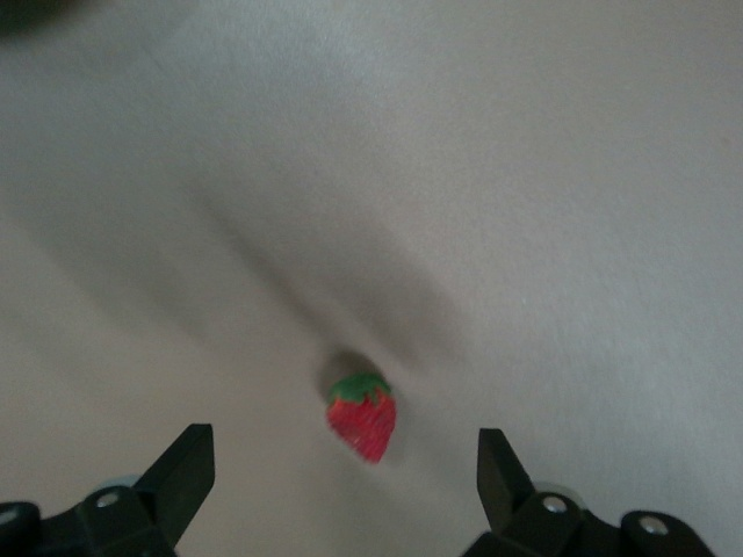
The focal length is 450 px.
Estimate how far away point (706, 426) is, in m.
0.197
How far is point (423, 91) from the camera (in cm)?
18.7
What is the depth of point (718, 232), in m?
0.183
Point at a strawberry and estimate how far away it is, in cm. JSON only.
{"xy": [360, 414], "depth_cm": 18.6}
